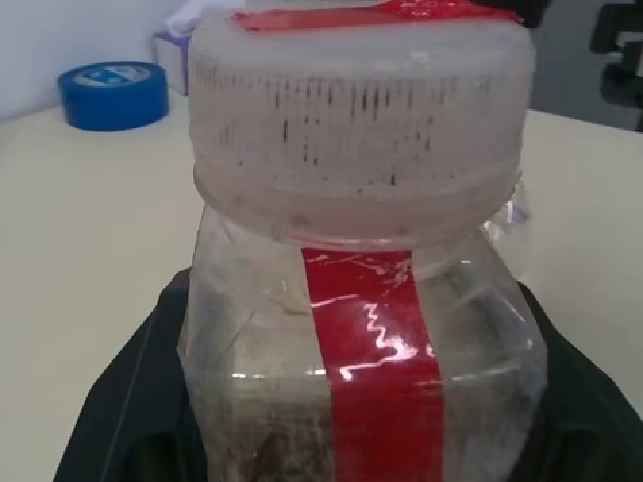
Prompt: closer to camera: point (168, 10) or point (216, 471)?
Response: point (216, 471)

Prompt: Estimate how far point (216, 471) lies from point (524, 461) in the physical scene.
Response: 36 mm

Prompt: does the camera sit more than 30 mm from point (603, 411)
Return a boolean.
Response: true

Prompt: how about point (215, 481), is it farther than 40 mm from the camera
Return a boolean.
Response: true

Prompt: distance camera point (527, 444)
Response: 64 mm

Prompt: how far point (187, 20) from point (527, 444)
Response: 714 mm

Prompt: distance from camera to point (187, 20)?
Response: 676 mm

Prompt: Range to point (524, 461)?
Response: 65 mm

